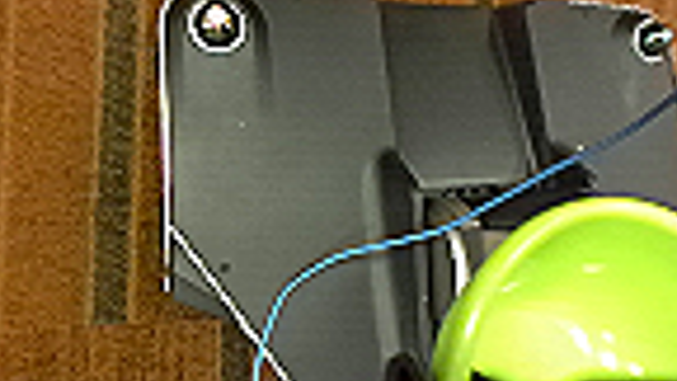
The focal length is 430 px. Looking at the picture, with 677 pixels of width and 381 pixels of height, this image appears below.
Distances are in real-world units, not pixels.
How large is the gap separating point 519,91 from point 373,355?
356mm

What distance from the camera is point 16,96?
2.063ft

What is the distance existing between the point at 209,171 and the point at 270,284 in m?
0.118

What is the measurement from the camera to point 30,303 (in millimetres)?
627

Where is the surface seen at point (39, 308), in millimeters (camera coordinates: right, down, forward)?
(-433, 171, 630)

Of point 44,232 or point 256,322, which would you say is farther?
point 44,232

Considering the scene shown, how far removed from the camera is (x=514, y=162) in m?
0.498

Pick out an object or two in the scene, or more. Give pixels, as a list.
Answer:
- lime-green bowl (594, 303)

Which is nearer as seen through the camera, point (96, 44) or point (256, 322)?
point (256, 322)

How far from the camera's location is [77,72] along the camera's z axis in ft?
2.122

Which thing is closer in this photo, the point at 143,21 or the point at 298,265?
the point at 298,265

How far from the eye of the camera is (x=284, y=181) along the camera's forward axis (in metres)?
0.407

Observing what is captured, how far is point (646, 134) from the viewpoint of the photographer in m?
0.539

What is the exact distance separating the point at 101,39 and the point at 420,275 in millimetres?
593

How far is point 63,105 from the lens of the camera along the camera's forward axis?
25.26 inches

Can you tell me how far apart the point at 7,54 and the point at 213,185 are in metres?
0.474

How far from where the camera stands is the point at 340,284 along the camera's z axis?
39.3 centimetres

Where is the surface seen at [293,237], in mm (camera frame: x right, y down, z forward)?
(-41, 44, 399)
